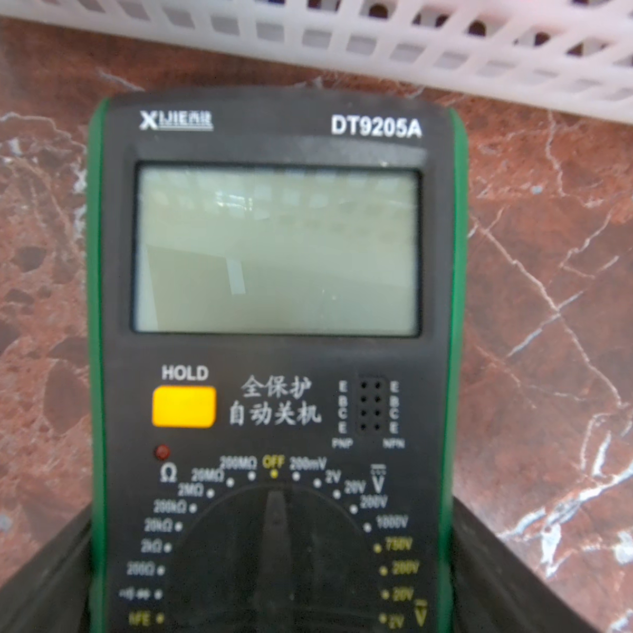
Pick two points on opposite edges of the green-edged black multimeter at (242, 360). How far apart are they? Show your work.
True size ~ 8.0 cm
Edge pixels: (91, 359), (458, 362)
Size in the image = sqrt((458 - 91)**2 + (362 - 359)**2) = 367 px
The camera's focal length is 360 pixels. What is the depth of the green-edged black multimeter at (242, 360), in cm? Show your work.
Depth = focal length * true size / size in the image = 360 * 8.0 / 367 = 7.8 cm
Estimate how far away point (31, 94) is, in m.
0.102
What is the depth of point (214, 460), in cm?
7.4
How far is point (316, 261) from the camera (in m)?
0.078
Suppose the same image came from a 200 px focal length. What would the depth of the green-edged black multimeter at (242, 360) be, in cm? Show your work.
Depth = focal length * true size / size in the image = 200 * 8.0 / 367 = 4.4 cm
